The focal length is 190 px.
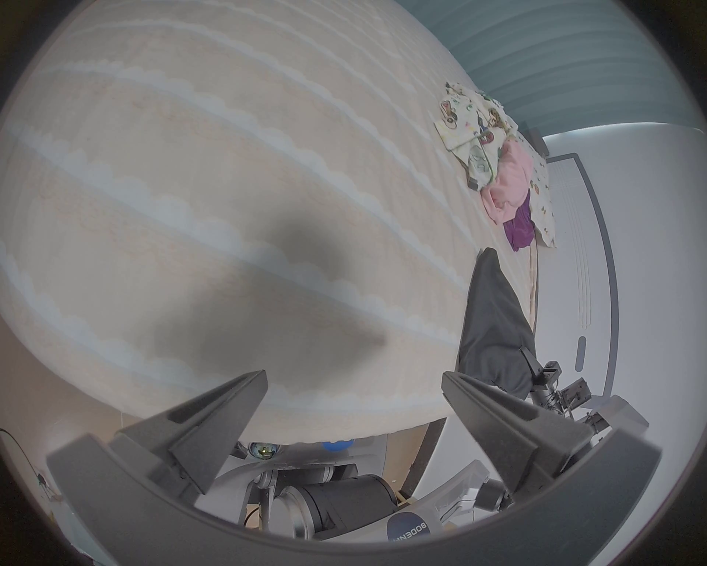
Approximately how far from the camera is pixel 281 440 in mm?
105

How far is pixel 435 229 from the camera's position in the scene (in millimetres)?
203

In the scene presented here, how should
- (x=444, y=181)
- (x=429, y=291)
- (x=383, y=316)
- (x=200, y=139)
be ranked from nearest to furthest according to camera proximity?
(x=200, y=139), (x=383, y=316), (x=429, y=291), (x=444, y=181)

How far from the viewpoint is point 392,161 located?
166mm

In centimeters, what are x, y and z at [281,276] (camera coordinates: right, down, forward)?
(-4.2, -0.4, 10.7)

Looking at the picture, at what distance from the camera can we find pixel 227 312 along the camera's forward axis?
89 millimetres

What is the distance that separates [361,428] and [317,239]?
6.30 inches

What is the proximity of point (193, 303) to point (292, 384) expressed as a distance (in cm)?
7.5

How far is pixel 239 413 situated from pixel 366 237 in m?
0.14

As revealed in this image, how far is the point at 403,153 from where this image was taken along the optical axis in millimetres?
176

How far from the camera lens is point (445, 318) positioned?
212 millimetres

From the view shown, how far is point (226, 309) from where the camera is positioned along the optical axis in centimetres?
8.9

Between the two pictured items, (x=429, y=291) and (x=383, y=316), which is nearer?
(x=383, y=316)

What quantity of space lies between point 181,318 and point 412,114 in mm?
313

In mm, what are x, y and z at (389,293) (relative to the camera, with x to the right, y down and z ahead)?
(30, 8, 158)

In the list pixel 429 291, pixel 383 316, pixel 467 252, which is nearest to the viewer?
pixel 383 316

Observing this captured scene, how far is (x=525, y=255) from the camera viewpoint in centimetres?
63.8

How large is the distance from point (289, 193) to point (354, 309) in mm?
90

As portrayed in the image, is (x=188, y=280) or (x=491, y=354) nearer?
(x=188, y=280)

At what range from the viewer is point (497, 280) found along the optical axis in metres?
0.28

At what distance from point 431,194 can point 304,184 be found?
156 mm

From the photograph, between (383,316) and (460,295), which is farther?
(460,295)

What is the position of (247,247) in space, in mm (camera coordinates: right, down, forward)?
(-58, -20, 96)
